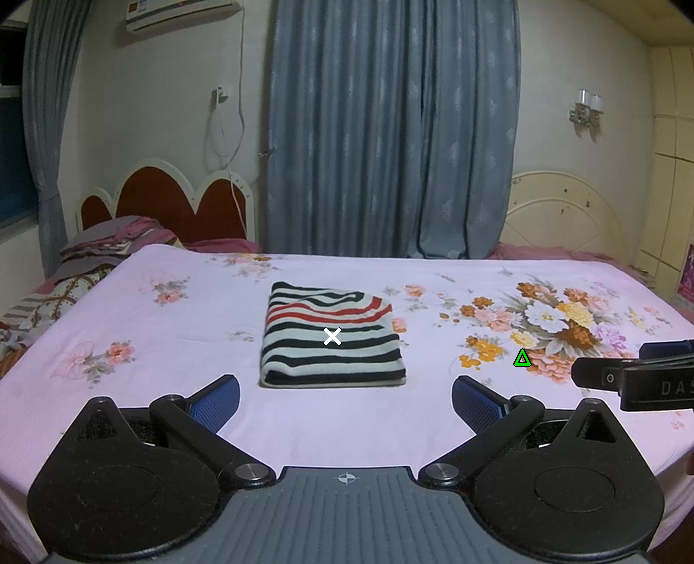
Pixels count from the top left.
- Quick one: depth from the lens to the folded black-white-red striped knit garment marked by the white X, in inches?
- Somewhere near 18.6 inches.
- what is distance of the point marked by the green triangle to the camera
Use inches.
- Estimated at 17.0 inches.
